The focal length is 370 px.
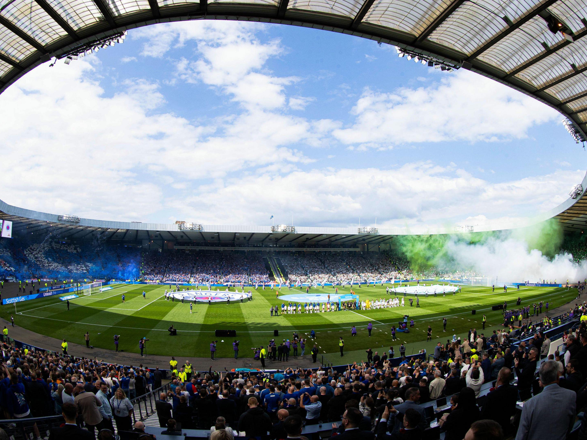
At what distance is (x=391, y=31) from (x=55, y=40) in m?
15.5

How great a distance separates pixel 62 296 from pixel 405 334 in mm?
39494

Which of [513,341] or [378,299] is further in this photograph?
[378,299]

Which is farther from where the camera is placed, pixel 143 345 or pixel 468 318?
pixel 468 318

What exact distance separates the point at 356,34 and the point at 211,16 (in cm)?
609

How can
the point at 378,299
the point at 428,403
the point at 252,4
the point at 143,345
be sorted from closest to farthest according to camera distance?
the point at 428,403 < the point at 252,4 < the point at 143,345 < the point at 378,299

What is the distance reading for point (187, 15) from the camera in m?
15.0

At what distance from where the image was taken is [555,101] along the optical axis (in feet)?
81.7

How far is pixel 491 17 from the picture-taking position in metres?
15.6

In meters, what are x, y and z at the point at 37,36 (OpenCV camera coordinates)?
(-11.87, -8.50, 17.18)

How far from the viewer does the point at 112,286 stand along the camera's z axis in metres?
55.7

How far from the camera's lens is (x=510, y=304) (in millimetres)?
39416

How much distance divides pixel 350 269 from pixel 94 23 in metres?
65.1

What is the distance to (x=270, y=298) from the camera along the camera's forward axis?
153 ft

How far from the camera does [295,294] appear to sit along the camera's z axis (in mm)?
51127

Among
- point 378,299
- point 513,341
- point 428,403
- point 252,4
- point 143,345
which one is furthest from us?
point 378,299

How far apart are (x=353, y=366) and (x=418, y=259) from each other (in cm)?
6715

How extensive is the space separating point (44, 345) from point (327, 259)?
59.9m

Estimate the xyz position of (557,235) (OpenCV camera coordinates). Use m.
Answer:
(50.02, 3.07, 71.65)

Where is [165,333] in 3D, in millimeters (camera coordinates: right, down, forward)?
(-9448, 8415, 27487)

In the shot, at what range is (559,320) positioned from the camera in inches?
949

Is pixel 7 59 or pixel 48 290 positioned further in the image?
pixel 48 290

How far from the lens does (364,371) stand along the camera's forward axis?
43.2 ft
